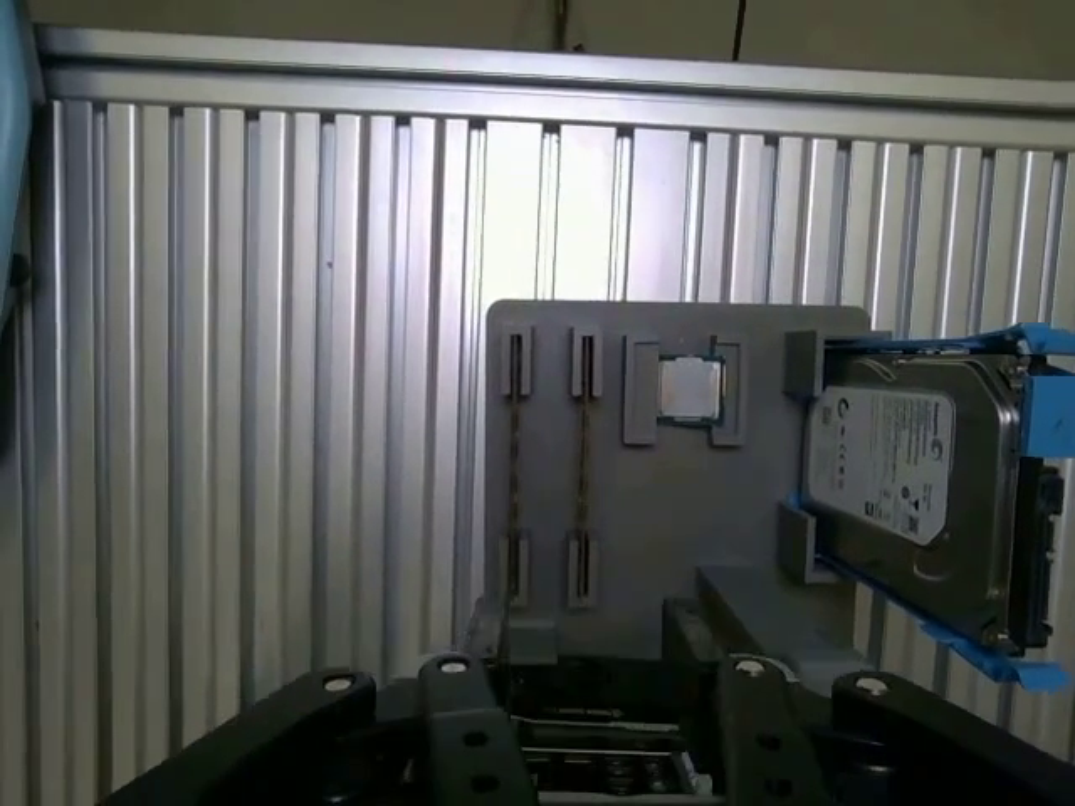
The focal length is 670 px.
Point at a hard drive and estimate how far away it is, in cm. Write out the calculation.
Pixel: (924, 494)
Endpoints: (926, 613), (939, 353)
Size in pixels = √((939 − 926)² + (613 − 353)²) = 260 px
Actual size ≈ 9.8 cm
Distance = focal length × actual size / size in pixels = 670 × 9.8 / 260 = 25.3 cm
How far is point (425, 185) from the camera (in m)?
0.351
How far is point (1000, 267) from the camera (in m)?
0.359
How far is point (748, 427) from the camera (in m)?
0.355
